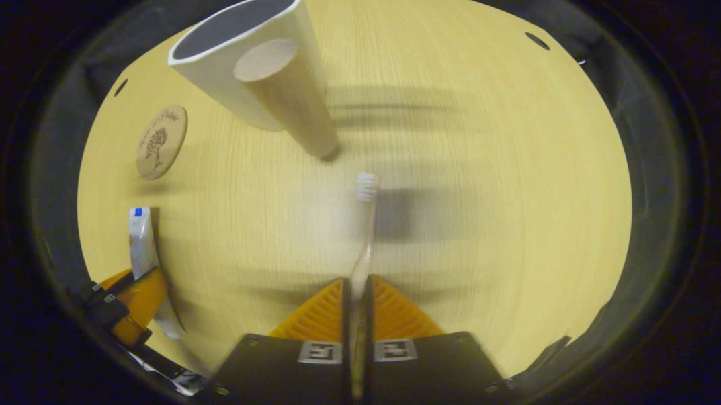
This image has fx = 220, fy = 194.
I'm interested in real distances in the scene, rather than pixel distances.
- Straight-line distance, pixel x=413, y=282 to pixel x=252, y=258?
- 114 mm.
- Give me the range from the camera to pixel x=306, y=245.
- 142 mm.
- Compute the depth of pixel x=404, y=123 in camera coordinates.
- 150 mm.
- How long would a straight line from pixel x=427, y=109 to pixel x=404, y=123 be?
- 24 mm.
- Are the camera and pixel x=252, y=258 less than 230 mm apart?
- Yep.
- What is the direct line distance between pixel x=306, y=245 and pixel x=175, y=202?
- 135 mm.
